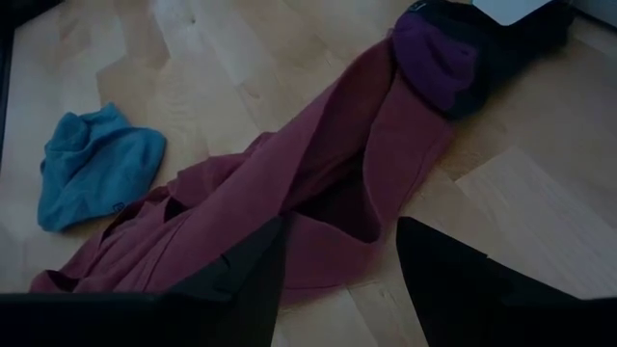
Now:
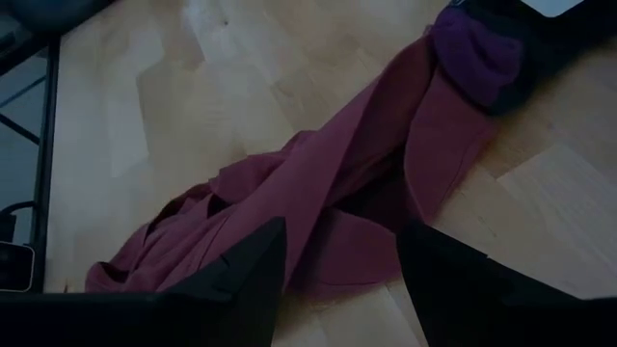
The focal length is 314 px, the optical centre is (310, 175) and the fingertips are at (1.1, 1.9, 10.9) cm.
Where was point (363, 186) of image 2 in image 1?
[323, 189]
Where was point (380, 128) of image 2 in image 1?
[339, 131]
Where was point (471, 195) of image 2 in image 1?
[431, 197]
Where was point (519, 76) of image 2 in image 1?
[474, 82]
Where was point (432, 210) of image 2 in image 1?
[391, 214]
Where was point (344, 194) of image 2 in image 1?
[303, 197]
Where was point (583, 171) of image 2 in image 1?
[535, 174]
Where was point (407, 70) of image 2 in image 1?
[367, 73]
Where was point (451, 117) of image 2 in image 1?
[410, 120]
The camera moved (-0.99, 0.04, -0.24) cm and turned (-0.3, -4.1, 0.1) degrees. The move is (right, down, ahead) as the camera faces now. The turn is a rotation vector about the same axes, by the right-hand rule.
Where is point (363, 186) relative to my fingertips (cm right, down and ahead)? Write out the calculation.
Same point in image 1: (323, 189)
Lens distortion: small
Corrected for the turn = (323, 189) rotated by (0.3, 4.1, -0.1) degrees = (346, 187)
Shift in x = 346 − 363 = -17 px
Pixels from centre = 346 − 310 = 36 px
Depth = (focal length × move right − pixels from centre × move ahead) / shift = (314 × (-0.99) − 36 × (-0.24)) / (-17) = (-310.86 − (-8.64)) / (-17) = -302.22 / (-17) = 17.8 cm
Right of the camera = (x − centre x) × depth / focal length = (363 − 310) × 17.8 / 314 = 3.0 cm
Down from the camera = (y − centre y) × depth / focal length = (186 − 175) × 17.8 / 314 = 0.6 cm
From the fingertips = (right, down, depth) − fingertips = (3.0, 0.6, 17.8) − (1.1, 1.9, 10.9) = (1.9, -1.3, 6.9) cm
Between the fingers? no
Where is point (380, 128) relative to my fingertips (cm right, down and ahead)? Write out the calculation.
Same point in image 1: (339, 131)
Lens distortion: small
Corrected for the turn = (339, 131) rotated by (0.3, 4.1, -0.1) degrees = (362, 129)
Shift in x = 362 − 380 = -18 px
Pixels from centre = 362 − 310 = 52 px
Depth = (focal length × move right − pixels from centre × move ahead) / shift = (314 × (-0.99) − 52 × (-0.24)) / (-18) = (-310.86 − (-12.48)) / (-18) = -298.38 / (-18) = 16.6 cm
Right of the camera = (x − centre x) × depth / focal length = (380 − 310) × 16.6 / 314 = 3.7 cm
Down from the camera = (y − centre y) × depth / focal length = (128 − 175) × 16.6 / 314 = -2.5 cm
From the fingertips = (right, down, depth) − fingertips = (3.7, -2.5, 16.6) − (1.1, 1.9, 10.9) = (2.6, -4.4, 5.7) cm
Between the fingers? no
